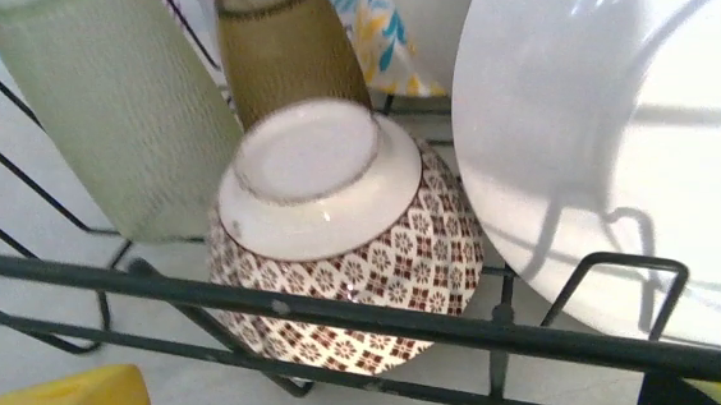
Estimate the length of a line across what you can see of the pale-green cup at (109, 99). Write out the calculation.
Physical size: about 6.8 cm
Opposite edges: (50, 137), (192, 48)
Size in pixels = sqrt((192 - 50)^2 + (137 - 48)^2) = 168 px
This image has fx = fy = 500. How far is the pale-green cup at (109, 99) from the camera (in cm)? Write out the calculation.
Depth = focal length * physical size / size in pixels = 500 * 6.8 / 168 = 20.2 cm
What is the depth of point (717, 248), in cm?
14.1
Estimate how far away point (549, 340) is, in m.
0.08
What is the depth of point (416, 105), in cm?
30.0
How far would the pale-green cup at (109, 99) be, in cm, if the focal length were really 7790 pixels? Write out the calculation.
Depth = focal length * physical size / size in pixels = 7790 * 6.8 / 168 = 315.3 cm
